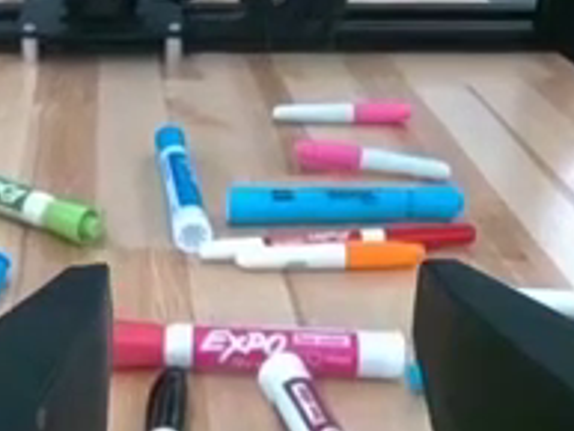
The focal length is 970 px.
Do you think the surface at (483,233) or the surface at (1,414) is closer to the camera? The surface at (1,414).
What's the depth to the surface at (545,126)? 64.0cm.
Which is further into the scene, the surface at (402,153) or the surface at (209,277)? The surface at (402,153).
